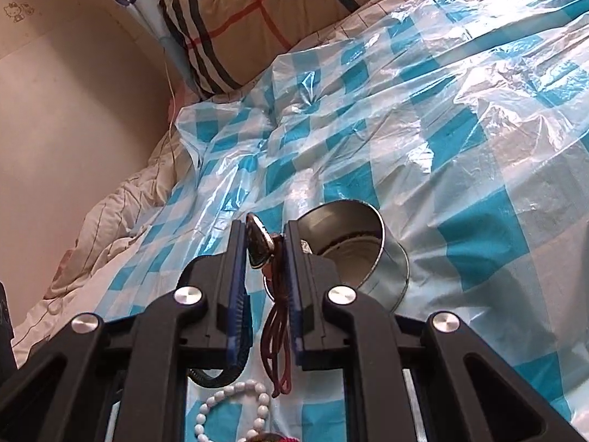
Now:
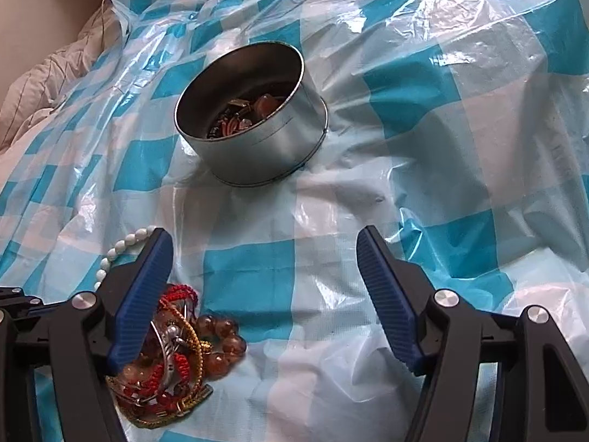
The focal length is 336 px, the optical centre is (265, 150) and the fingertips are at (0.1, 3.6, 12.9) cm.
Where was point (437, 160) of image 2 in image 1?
[510, 308]
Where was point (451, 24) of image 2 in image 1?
[515, 155]
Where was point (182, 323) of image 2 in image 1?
out of view
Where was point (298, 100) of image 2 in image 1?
[381, 262]
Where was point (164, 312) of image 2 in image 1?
out of view
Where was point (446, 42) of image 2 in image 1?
[512, 185]
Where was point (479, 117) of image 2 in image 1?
[546, 266]
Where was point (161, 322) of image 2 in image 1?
out of view
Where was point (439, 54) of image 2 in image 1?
[507, 202]
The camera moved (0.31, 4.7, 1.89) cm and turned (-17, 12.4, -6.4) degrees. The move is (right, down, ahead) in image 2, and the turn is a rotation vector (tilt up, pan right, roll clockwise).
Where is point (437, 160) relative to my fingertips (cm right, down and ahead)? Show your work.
Same point in image 1: (510, 308)
Lens distortion: too large to triangulate
Depth by eye ~ 15.0 cm
Right of the camera ~ 8.5 cm
Down from the camera ~ 0.5 cm
Offset = (right, down, depth) - fingertips = (8.5, 0.5, 15.0) - (0.1, 3.6, 12.9) = (8.4, -3.1, 2.1) cm
Between the fingers? no
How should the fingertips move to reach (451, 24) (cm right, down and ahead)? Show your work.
Same point in image 1: (515, 155)
Lens distortion: too large to triangulate
Depth by eye ~ 18.8 cm
Right of the camera ~ 12.5 cm
Down from the camera ~ -8.5 cm
Offset = (right, down, depth) - fingertips = (12.5, -8.5, 18.8) - (0.1, 3.6, 12.9) = (12.4, -12.1, 5.9) cm
Between the fingers? no
